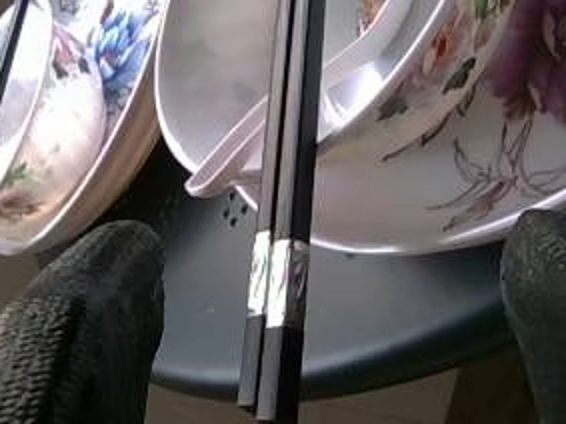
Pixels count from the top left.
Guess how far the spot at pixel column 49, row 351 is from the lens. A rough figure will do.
In this image, the depth of the spot at pixel column 49, row 351 is roughly 0.07 m.
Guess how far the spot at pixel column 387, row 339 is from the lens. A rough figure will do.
In this image, the depth of the spot at pixel column 387, row 339 is roughly 0.23 m.
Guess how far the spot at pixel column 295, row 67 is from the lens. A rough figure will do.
In this image, the depth of the spot at pixel column 295, row 67 is roughly 0.21 m.
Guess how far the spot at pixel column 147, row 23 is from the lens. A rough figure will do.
In this image, the depth of the spot at pixel column 147, row 23 is roughly 0.42 m.
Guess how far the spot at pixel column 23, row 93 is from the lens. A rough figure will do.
In this image, the depth of the spot at pixel column 23, row 93 is roughly 0.41 m.
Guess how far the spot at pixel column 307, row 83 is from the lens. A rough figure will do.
In this image, the depth of the spot at pixel column 307, row 83 is roughly 0.21 m.
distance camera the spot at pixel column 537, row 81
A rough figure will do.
The spot at pixel column 537, row 81 lies at roughly 0.21 m from the camera.
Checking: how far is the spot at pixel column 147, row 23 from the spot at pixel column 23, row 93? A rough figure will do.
The spot at pixel column 147, row 23 and the spot at pixel column 23, row 93 are 0.07 m apart.
